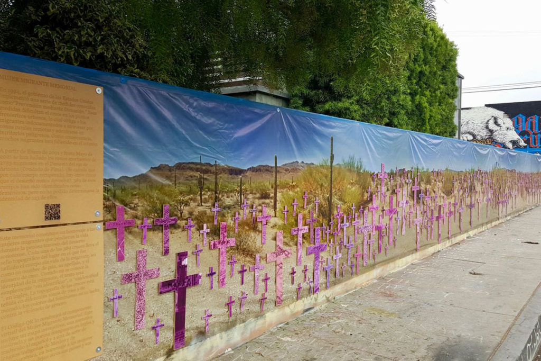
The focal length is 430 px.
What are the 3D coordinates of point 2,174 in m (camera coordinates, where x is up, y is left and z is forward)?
(0.03, 1.53, 2.48)

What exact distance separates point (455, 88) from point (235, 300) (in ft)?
62.7

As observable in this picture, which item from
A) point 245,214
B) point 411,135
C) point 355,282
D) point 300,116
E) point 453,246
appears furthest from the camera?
point 453,246

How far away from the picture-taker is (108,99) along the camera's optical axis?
120 inches

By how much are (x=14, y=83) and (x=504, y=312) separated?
5.64m

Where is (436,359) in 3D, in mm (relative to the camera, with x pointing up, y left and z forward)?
(-1656, -1534, 4020)

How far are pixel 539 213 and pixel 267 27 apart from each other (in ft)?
57.5

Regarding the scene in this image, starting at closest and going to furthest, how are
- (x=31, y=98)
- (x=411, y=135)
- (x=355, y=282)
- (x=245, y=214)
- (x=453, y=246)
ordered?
(x=31, y=98), (x=245, y=214), (x=355, y=282), (x=411, y=135), (x=453, y=246)

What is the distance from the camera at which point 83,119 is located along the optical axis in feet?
9.39

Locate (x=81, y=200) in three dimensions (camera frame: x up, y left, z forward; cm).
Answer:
(-13, 125, 287)

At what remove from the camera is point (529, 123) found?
40594 millimetres

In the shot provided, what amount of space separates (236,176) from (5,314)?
7.34 ft

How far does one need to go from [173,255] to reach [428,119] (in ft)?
55.6

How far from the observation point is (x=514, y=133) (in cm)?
4062

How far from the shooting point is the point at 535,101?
41.2m

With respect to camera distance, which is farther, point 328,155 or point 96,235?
point 328,155

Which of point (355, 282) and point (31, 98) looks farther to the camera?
point (355, 282)

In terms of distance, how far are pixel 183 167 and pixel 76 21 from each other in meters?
1.73

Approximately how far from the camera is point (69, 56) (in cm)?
388

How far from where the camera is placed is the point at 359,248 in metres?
6.29

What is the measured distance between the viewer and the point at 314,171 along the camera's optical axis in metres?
5.43

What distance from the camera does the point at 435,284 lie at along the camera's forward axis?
6.63m

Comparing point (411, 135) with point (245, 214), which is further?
point (411, 135)
